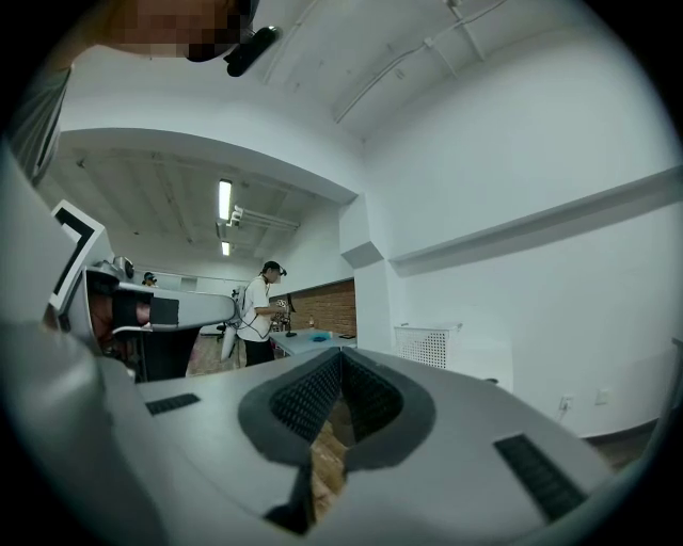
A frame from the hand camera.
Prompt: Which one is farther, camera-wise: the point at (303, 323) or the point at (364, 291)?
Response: the point at (303, 323)

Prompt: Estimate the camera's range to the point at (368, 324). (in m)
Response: approx. 1.35 m

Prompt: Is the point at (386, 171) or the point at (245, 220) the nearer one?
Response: the point at (386, 171)

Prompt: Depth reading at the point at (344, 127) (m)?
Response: approx. 1.52 m

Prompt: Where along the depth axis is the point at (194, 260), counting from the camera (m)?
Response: approx. 4.44 m

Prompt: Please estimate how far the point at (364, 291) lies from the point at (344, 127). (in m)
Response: approx. 1.88 m

